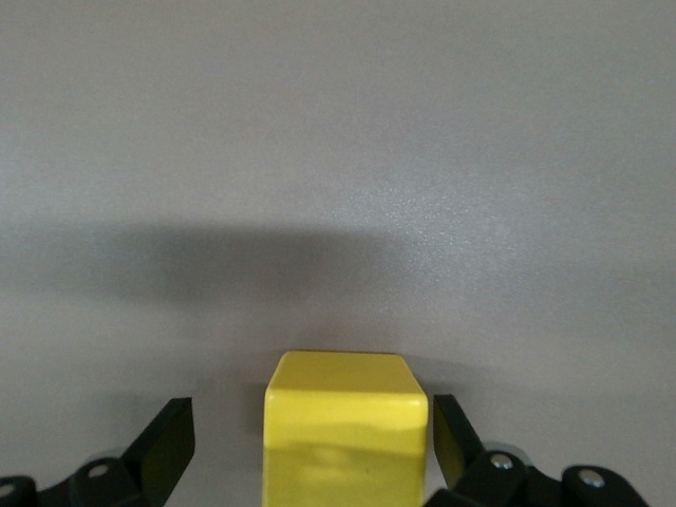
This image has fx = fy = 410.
> On which side, left or right, of the fingers is the block at pixel (345, 423)?
Easy: right.
